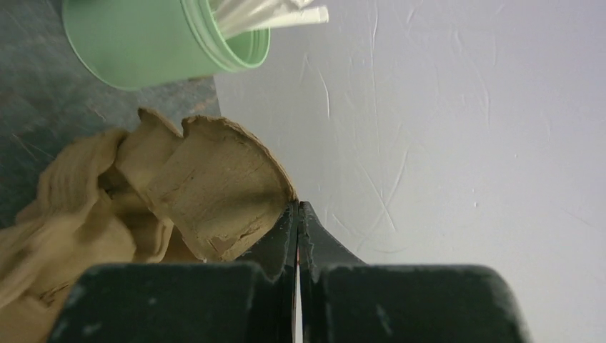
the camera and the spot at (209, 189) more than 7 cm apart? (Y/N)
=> Y
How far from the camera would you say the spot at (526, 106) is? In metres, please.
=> 0.381 m
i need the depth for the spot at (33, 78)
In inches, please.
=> 10.0 in
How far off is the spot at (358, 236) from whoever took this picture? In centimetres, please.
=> 52.1 cm
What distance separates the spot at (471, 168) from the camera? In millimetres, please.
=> 426 mm
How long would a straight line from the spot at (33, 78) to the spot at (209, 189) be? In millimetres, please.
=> 214 mm
